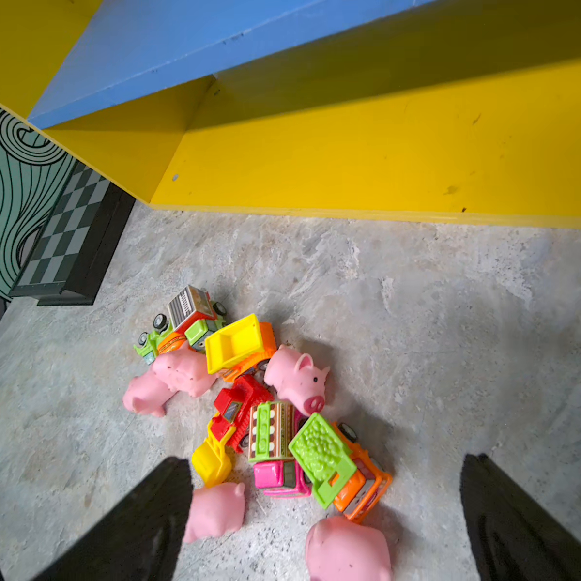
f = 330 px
How much more forward travel do the fingers need to be level with the pink pig at (219, 505)? (in inches) Just the number.
Answer:
2.3
How far do you have to raise or lower the gripper, in its own frame, to point straight at the pink pig at (219, 505)? (in inches)
Answer:
down: 4.4
left/right distance from the fingertips to the pink pig at (219, 505)
(in inches)
Answer:
left: 2.4
